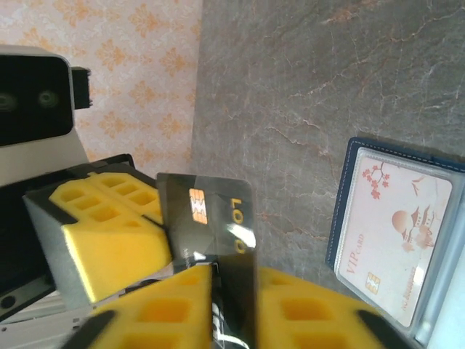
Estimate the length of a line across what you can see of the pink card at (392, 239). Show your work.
Physical span ≈ 5.9 cm
Edges: (343, 224), (432, 251)
Span in the image = √((432 − 343)² + (251 − 224)²) = 93 px
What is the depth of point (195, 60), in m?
0.601
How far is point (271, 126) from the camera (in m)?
0.304
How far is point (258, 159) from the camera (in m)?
0.336
